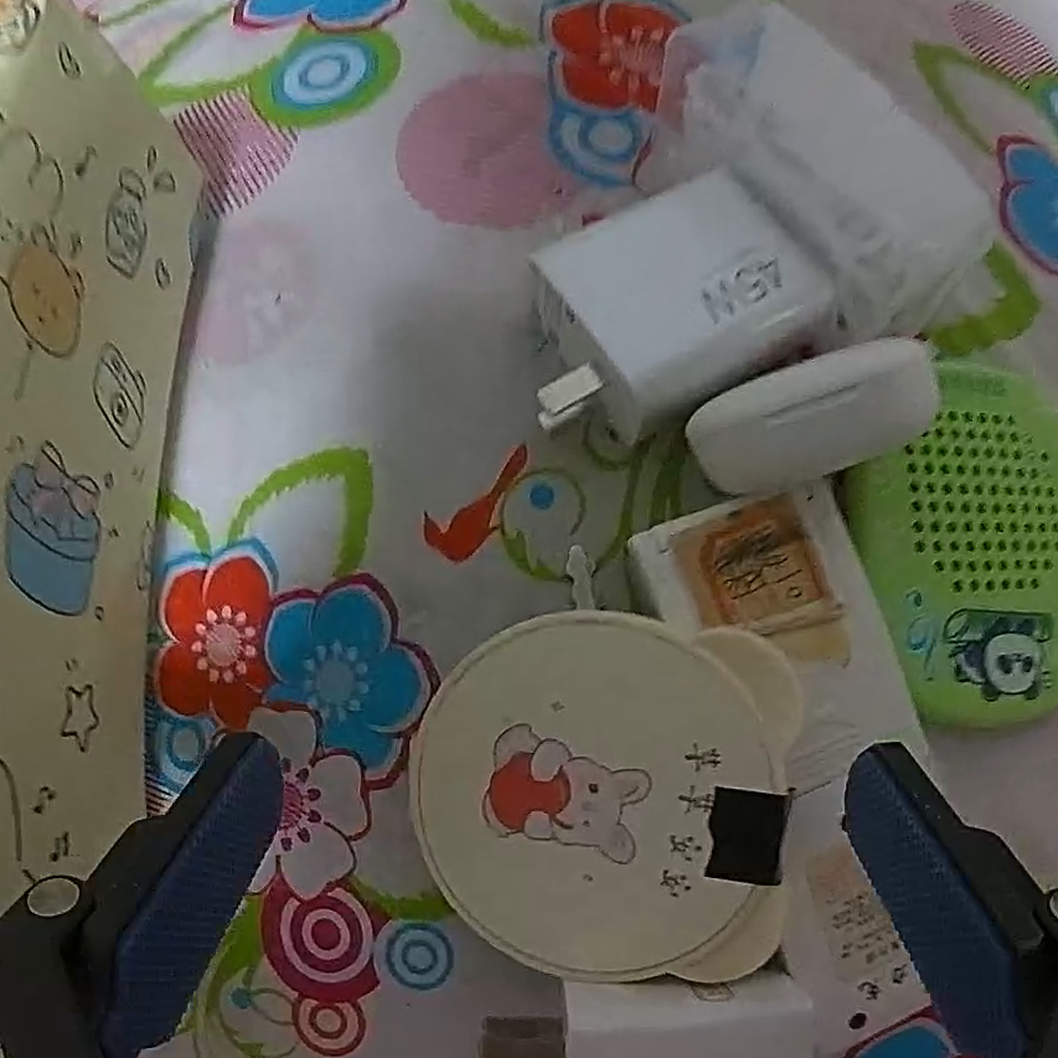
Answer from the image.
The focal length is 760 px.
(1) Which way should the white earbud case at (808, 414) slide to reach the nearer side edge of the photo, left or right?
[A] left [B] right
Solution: B
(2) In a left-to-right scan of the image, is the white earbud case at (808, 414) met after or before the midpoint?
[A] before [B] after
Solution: B
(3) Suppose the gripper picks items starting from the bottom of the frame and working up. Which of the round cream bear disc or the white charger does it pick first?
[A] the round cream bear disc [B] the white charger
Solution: A
